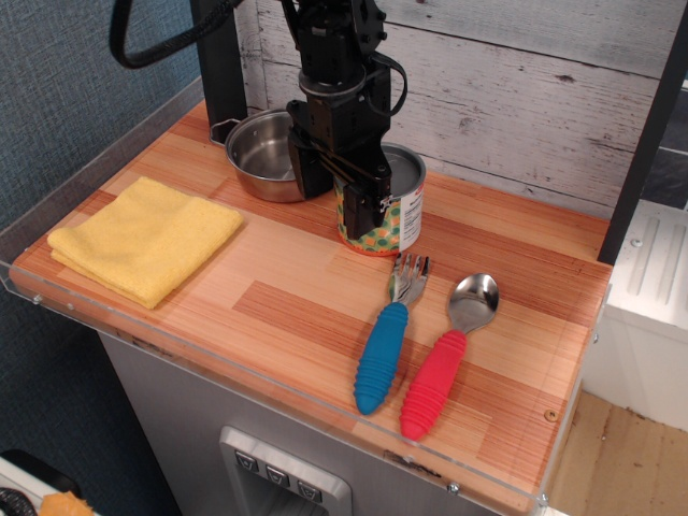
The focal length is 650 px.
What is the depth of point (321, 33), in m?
0.353
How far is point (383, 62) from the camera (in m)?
0.391
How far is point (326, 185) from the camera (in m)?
0.477
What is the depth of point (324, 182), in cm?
47.3
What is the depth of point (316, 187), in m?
0.472
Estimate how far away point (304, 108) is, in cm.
43.7
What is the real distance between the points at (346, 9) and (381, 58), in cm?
4.1
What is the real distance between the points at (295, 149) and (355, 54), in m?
0.093
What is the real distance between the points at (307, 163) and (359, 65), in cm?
9.1
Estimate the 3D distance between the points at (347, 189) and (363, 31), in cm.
9.5
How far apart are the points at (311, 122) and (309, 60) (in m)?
0.048
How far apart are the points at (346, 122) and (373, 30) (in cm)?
5.5
